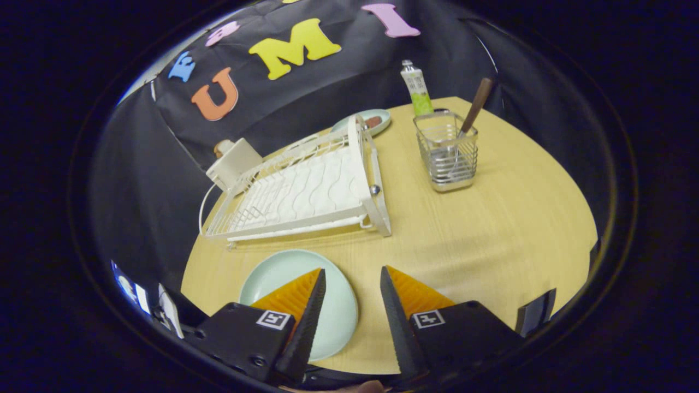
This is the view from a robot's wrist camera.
Question: Say how far the surface at column 288, row 103 is from the surface at column 464, row 286.
Answer: Approximately 91.1 centimetres.

Question: Which sits further from the lens, the surface at column 461, row 183 or the surface at column 324, row 186?
Answer: The surface at column 324, row 186.

Question: pale green plate visible?
Answer: Yes.

